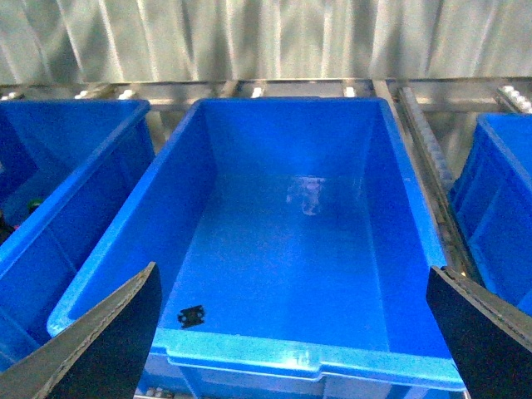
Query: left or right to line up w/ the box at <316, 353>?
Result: right
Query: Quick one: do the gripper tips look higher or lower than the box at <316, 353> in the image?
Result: higher
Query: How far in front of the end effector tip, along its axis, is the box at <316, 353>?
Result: 8.0 cm
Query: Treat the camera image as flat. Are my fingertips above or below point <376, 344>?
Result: above
